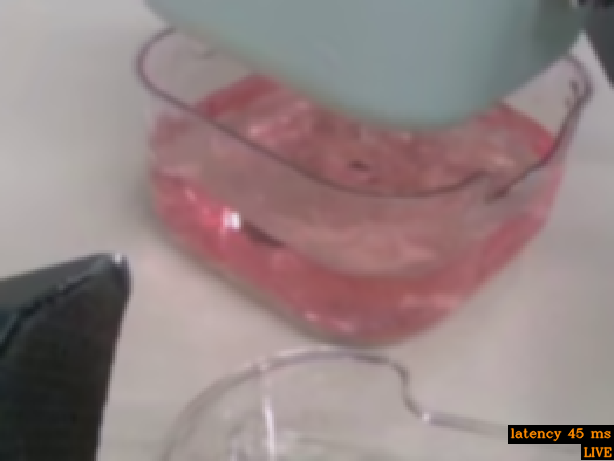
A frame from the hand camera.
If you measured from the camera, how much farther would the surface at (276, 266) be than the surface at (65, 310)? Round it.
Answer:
Estimated 23cm.
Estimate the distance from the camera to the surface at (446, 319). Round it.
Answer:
The camera is 34cm from the surface at (446, 319).
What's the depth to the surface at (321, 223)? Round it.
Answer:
Close to 29cm.
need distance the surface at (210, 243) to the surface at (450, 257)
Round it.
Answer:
I'd say 9cm.
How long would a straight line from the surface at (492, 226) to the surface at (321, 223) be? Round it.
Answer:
Roughly 7cm.
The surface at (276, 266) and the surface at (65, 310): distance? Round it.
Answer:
~23cm
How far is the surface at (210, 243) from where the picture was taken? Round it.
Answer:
Roughly 33cm from the viewpoint.
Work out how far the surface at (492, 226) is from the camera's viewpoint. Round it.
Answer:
The depth is 32cm.
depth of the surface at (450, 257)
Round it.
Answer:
Around 31cm.
